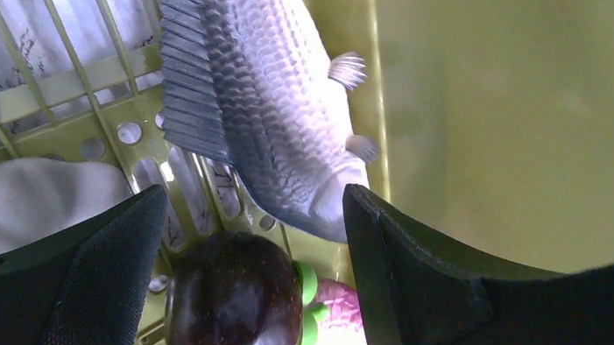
**How big is the gap between the gripper tips and the grey scaled toy fish near [254, 113]?**
3 centimeters.

**from the fingertips, is the food near [234, 301] under 10 centimeters away**
Yes.

